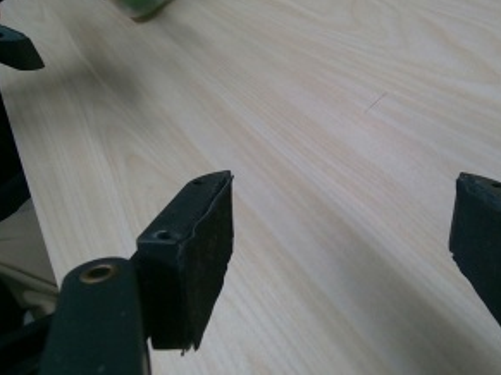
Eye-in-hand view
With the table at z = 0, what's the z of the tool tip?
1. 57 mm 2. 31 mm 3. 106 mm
1. 57 mm
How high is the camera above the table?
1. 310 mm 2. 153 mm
2. 153 mm
